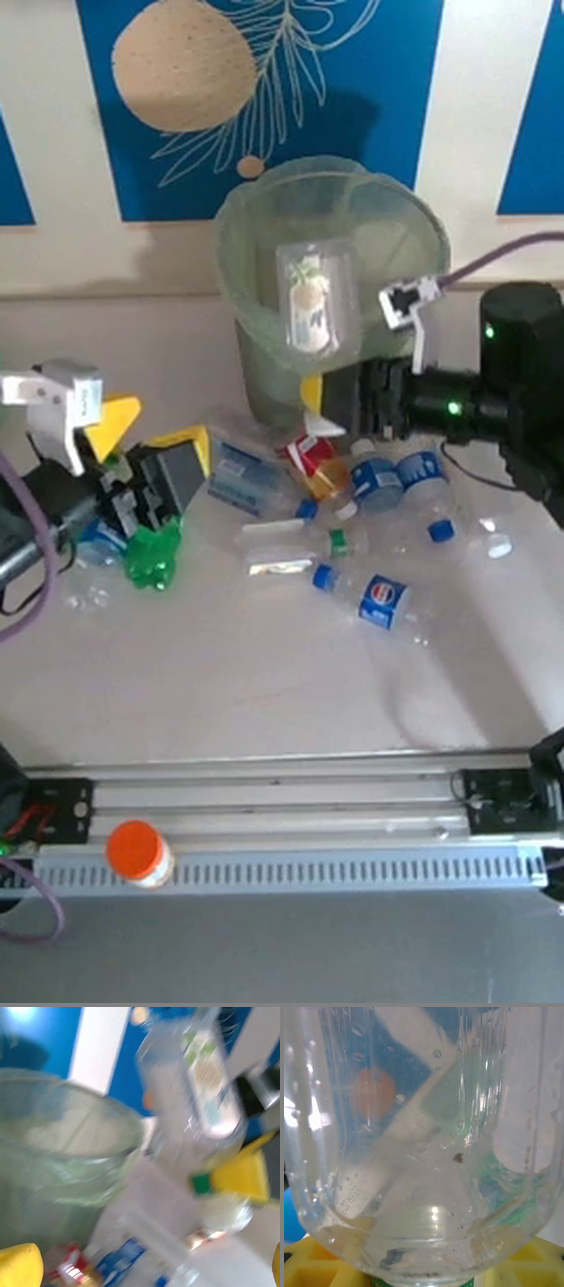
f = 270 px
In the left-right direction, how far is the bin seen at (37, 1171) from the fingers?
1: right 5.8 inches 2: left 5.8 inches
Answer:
2
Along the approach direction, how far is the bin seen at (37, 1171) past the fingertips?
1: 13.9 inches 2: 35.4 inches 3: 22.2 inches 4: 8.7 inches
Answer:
4
